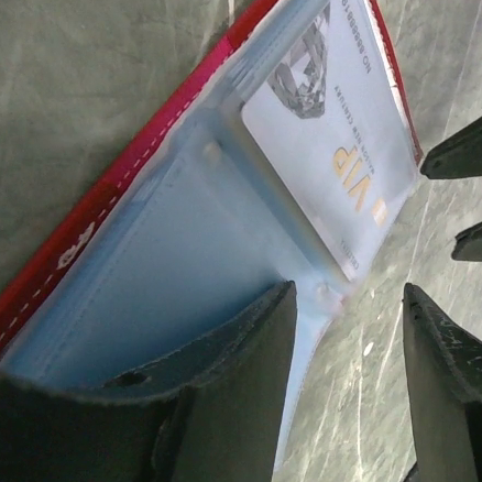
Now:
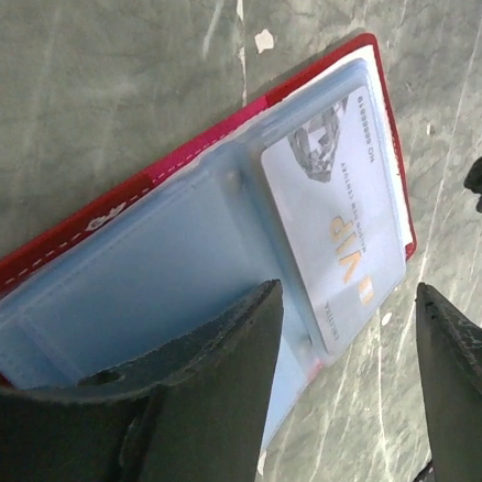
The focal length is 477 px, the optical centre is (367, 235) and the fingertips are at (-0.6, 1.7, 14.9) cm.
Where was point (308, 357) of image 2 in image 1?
[293, 403]
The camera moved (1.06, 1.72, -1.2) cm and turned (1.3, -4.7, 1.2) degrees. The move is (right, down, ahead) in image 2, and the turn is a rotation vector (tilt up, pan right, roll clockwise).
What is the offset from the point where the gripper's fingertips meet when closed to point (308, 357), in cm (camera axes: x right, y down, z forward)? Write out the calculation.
Match in image 1: (293, 403)
Lens distortion: small
Without the rotation = (293, 403) rotated by (-1.3, 4.7, -1.2) degrees = (336, 415)
Shift in y = 415 − 357 = 58 px
Pixels from centre = 415 − 235 = 180 px
Depth = (focal length × move down − pixels from centre × move ahead) / shift = (477 × 1.72 − 180 × (-1.2)) / 58 = (820.44 − (-216)) / 58 = 1036.44 / 58 = 17.9 cm
Right of the camera = (x − centre x) × depth / focal length = (308 − 367) × 17.9 / 477 = -2.2 cm
Down from the camera = (y − centre y) × depth / focal length = (357 − 235) × 17.9 / 477 = 4.6 cm
Offset = (right, down, depth) − fingertips = (-2.2, 4.6, 17.9) − (-0.6, 1.7, 14.9) = (-1.6, 2.9, 3.0) cm
Is that point where the fingertips would close? no
